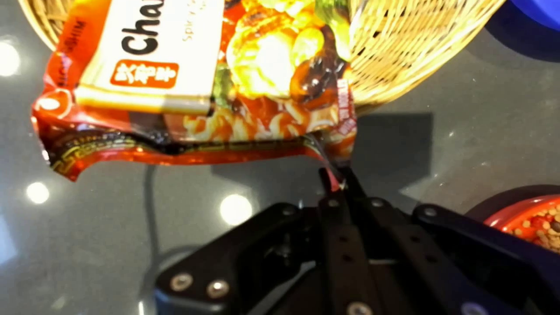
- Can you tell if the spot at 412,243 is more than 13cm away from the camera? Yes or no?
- No.
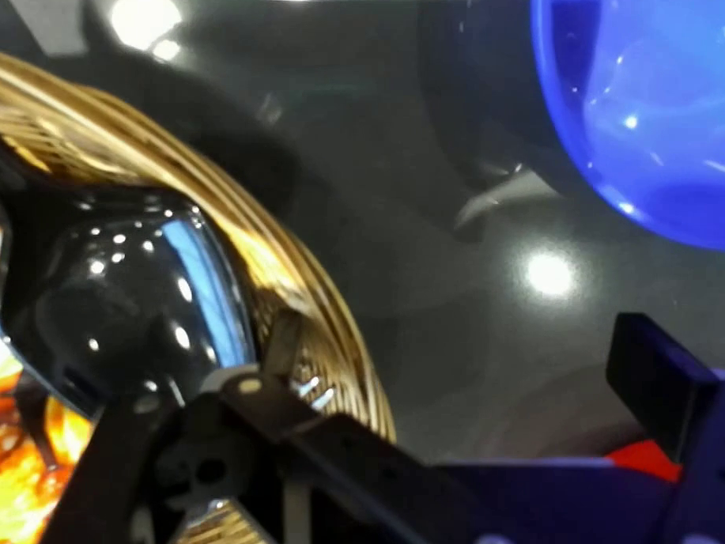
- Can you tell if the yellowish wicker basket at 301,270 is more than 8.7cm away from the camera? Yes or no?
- Yes.
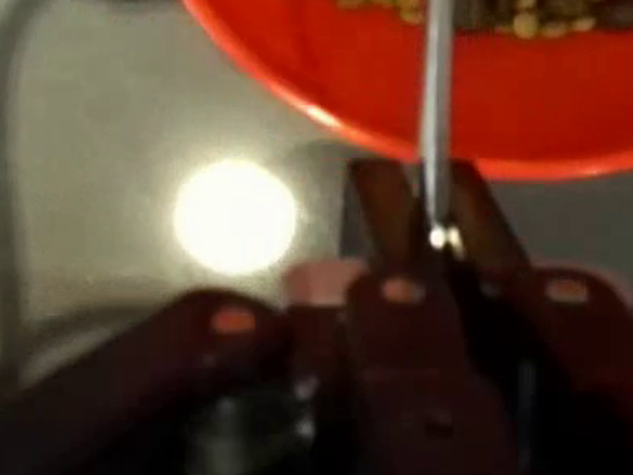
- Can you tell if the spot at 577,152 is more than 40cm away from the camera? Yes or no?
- No.
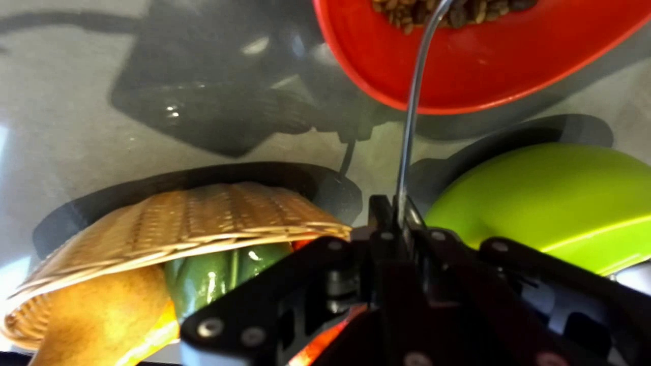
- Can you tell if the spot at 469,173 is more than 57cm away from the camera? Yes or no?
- No.
